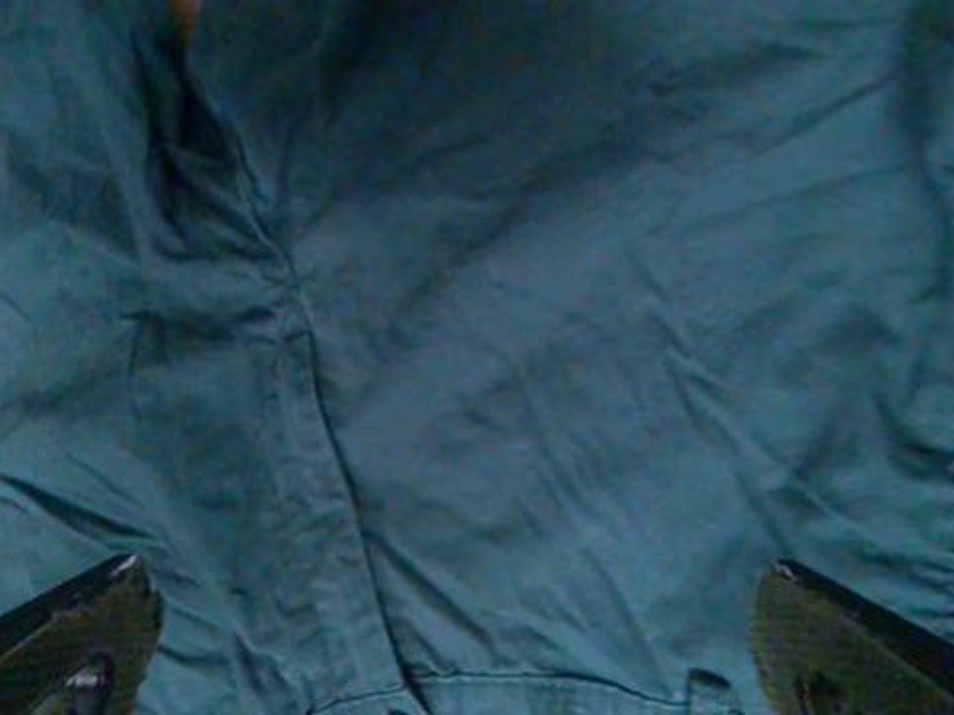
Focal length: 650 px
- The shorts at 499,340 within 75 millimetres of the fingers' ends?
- No
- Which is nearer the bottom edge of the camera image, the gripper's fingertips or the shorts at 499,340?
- The gripper's fingertips
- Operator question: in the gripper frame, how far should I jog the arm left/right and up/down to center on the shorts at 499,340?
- Right 17 millimetres / down 25 millimetres
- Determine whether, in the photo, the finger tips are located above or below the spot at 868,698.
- Above
